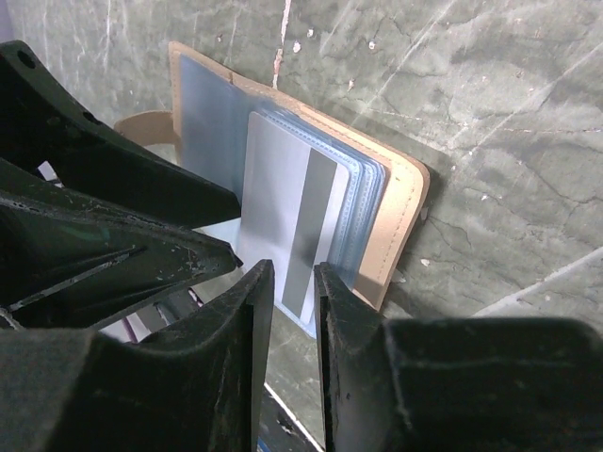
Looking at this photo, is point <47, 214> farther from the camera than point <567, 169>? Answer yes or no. Yes.
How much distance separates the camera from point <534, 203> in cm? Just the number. 10.0
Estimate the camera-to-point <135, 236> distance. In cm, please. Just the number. 14.1
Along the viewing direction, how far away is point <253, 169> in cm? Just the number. 17.0
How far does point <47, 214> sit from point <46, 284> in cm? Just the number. 3.2
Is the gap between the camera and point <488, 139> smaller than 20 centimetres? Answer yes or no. Yes.
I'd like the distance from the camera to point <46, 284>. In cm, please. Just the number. 14.3
